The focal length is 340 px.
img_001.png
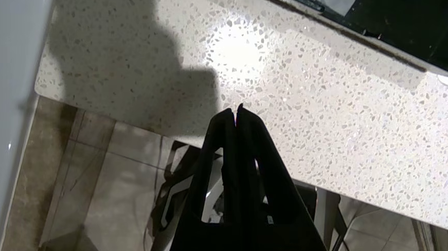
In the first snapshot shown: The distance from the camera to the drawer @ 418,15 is 28.1 cm.
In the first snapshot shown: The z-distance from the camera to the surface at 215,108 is 28.8 cm.
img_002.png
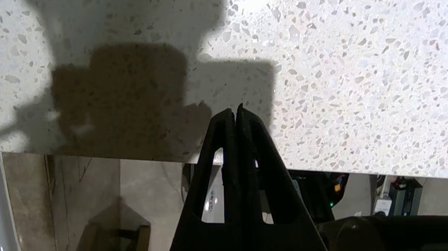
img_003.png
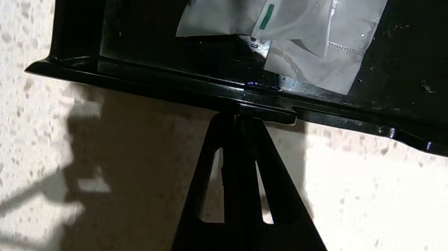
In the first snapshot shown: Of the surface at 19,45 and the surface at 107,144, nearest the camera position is the surface at 19,45.
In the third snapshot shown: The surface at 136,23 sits 15.0 cm from the camera.
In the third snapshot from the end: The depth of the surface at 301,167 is 31.2 cm.
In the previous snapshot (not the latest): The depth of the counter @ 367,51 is 18.4 cm.
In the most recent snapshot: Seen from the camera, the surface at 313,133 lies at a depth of 16.9 cm.
